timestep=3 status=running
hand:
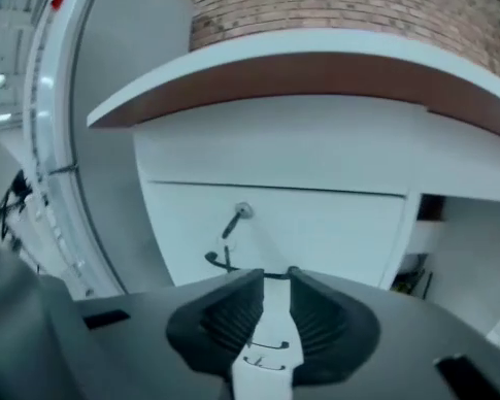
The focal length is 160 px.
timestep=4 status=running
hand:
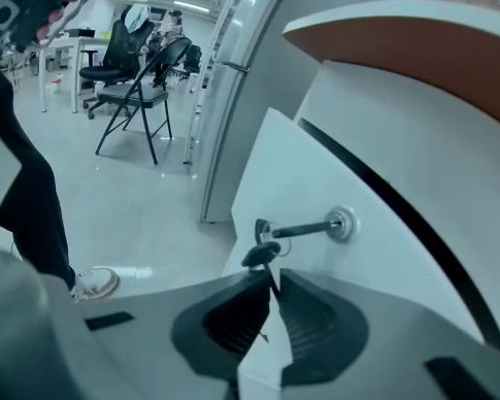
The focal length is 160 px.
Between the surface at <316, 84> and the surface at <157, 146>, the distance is 1333 mm.
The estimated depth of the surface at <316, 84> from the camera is 142 mm.
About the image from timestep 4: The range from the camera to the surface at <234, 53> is 306 mm.
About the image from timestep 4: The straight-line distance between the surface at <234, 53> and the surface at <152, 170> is 886 mm.
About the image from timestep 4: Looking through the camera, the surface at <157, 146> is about 1145 mm away.
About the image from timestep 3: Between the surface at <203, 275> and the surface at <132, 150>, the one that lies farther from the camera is the surface at <132, 150>.
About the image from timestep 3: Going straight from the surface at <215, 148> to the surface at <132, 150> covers 477 mm.
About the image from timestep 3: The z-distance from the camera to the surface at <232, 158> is 131 mm.
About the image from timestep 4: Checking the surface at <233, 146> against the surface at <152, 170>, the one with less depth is the surface at <233, 146>.
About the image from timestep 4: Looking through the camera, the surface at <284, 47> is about 308 mm away.
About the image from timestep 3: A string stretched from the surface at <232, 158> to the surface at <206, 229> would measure 91 mm.
